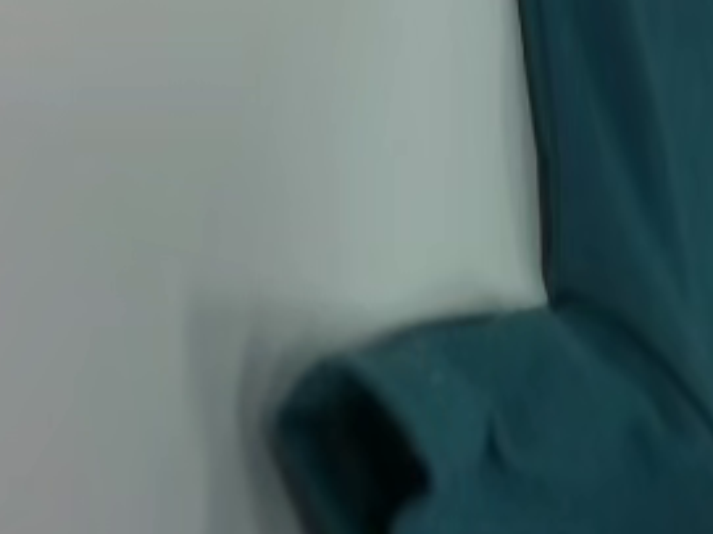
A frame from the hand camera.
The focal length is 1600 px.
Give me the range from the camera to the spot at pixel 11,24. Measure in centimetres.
Somewhere near 17.6 cm.

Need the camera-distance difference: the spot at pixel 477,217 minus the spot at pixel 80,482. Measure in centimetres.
The gap is 6.8 cm.

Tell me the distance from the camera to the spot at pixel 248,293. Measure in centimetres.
It's 19.9 cm away.

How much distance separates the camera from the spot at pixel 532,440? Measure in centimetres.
It's roughly 23.3 cm from the lens.

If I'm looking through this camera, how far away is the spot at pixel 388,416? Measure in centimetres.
Somewhere near 21.5 cm.

